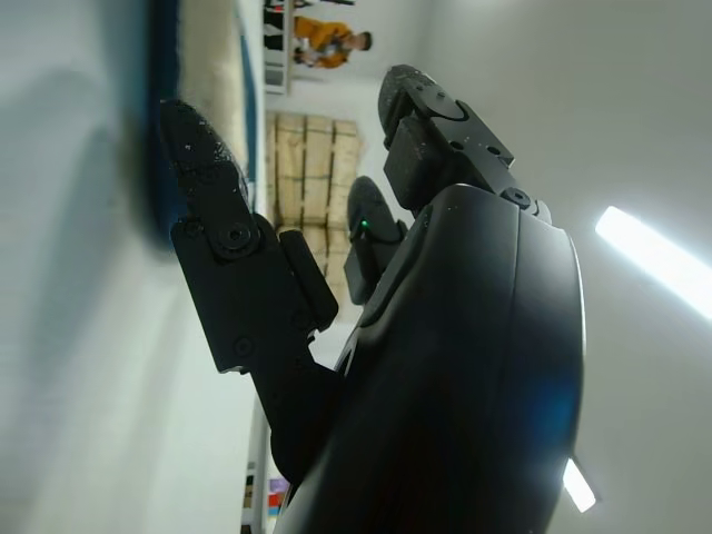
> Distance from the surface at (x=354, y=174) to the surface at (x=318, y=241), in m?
0.802 m
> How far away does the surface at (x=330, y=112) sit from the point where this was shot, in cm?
352.6 cm
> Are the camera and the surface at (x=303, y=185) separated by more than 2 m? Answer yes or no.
yes
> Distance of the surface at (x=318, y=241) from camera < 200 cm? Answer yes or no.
no
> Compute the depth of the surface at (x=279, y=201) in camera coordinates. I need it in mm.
3510 mm
